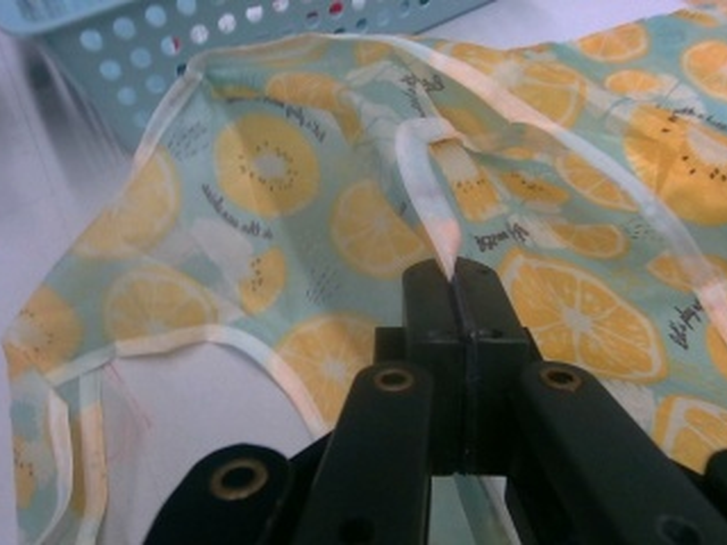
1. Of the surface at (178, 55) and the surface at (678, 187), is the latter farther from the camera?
No.
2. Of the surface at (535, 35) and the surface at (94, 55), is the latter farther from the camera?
No.
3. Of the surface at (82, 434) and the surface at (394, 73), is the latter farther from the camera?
No.
